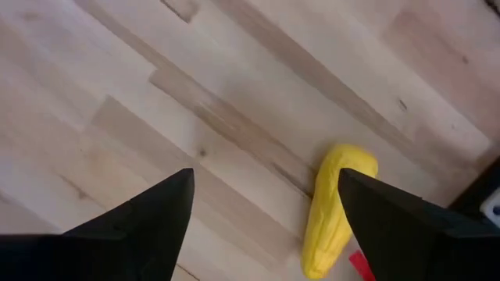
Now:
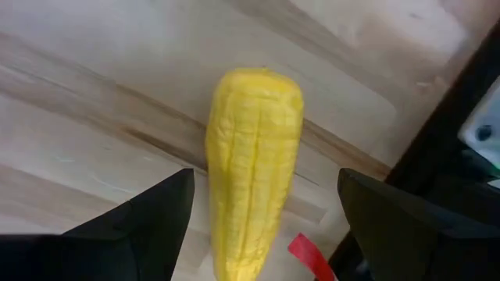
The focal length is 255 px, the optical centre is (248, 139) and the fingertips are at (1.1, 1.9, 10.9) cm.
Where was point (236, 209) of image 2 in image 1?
[332, 218]
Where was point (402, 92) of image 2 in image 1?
[442, 173]
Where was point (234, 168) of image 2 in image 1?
[336, 195]
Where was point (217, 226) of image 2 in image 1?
[315, 226]
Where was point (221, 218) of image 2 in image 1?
[320, 222]
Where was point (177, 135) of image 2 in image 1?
[297, 171]
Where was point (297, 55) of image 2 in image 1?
[375, 140]
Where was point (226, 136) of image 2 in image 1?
[334, 178]
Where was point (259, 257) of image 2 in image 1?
[335, 254]
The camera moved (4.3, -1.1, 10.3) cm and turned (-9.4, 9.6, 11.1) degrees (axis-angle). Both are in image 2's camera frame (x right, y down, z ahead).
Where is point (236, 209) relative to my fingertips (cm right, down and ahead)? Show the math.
In image 1: (332, 218)
Lens distortion: small
With the camera's turn undone = (332, 218) rotated by (9.4, -9.6, -11.1) degrees = (294, 160)
Shift in x = 294 - 236 = 58 px
Pixels from centre = 294 - 248 = 46 px
Depth = (focal length * move right - pixels from centre * move ahead) / shift = (255 * 4.3 - 46 * 10.3) / 58 = (1096.5 - 473.8) / 58 = 622.7 / 58 = 10.7 cm
Right of the camera = (x - centre x) * depth / focal length = (236 - 248) * 10.7 / 255 = -0.5 cm
Down from the camera = (y - centre y) * depth / focal length = (209 - 139) * 10.7 / 255 = 2.9 cm
From the fingertips = (right, down, depth) - fingertips = (-0.5, 2.9, 10.7) - (1.1, 1.9, 10.9) = (-1.6, 1.0, -0.2) cm
Between the fingers? maybe
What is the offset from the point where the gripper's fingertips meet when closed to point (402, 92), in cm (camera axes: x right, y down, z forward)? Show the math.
In image 1: (442, 173)
Lens distortion: small, but the shift is too small to rely on once the turn is undone
Estimated depth ~ 14.5 cm
Right of the camera = (x - centre x) * depth / focal length = (402 - 248) * 14.5 / 255 = 8.8 cm
Down from the camera = (y - centre y) * depth / focal length = (92 - 139) * 14.5 / 255 = -2.7 cm
From the fingertips = (right, down, depth) - fingertips = (8.8, -2.7, 14.5) - (1.1, 1.9, 10.9) = (7.7, -4.6, 3.6) cm
Between the fingers? no
